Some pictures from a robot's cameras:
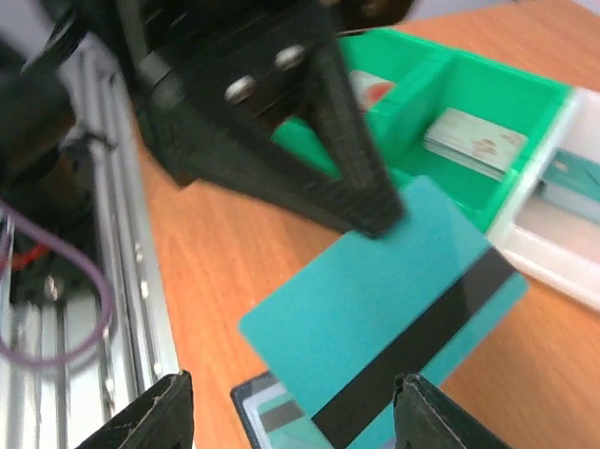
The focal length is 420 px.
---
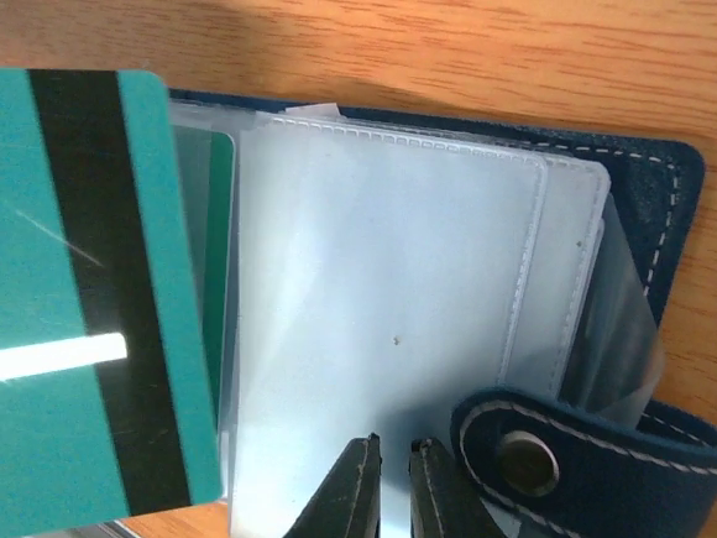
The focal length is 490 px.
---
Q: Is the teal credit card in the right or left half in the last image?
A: Left
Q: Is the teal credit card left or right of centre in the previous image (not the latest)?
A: Right
